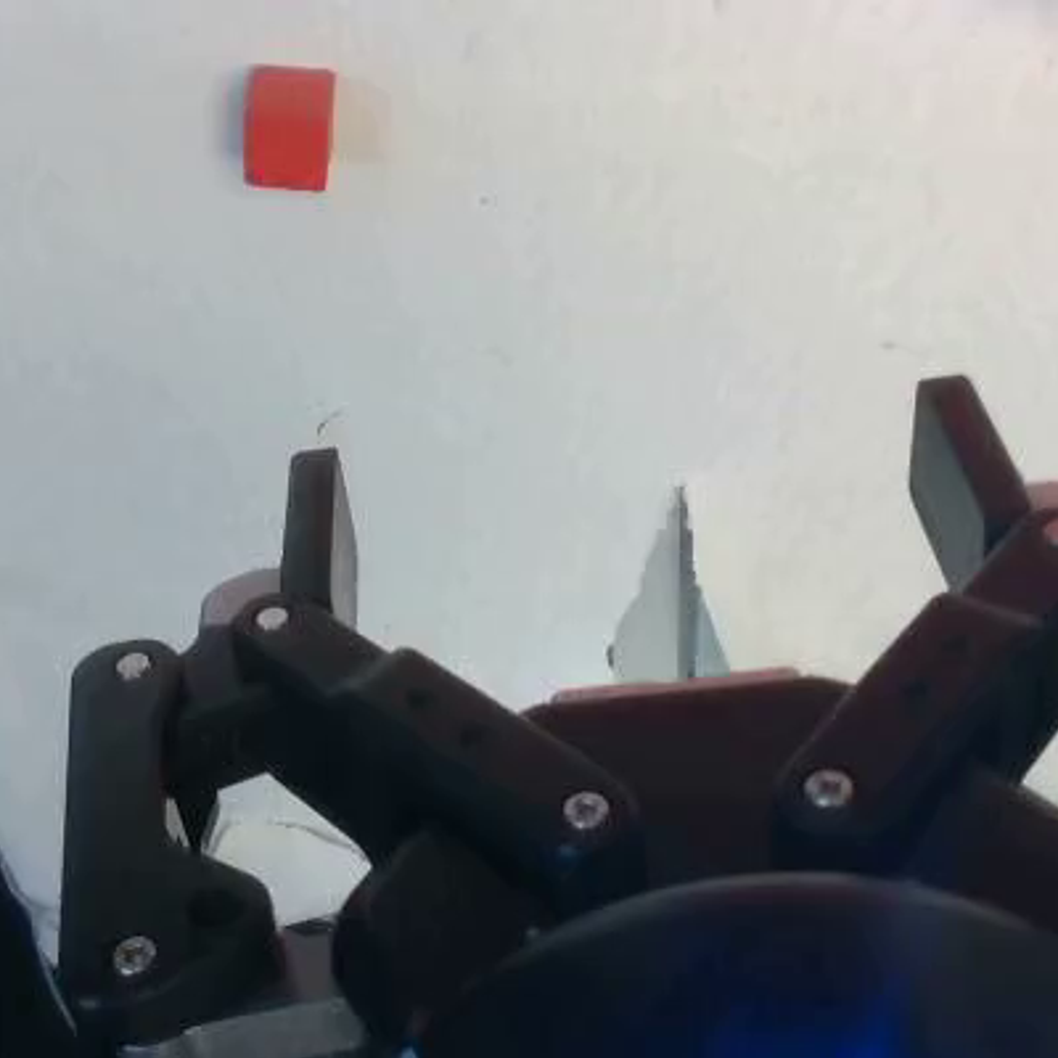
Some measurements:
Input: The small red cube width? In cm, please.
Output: Around 3.1 centimetres.
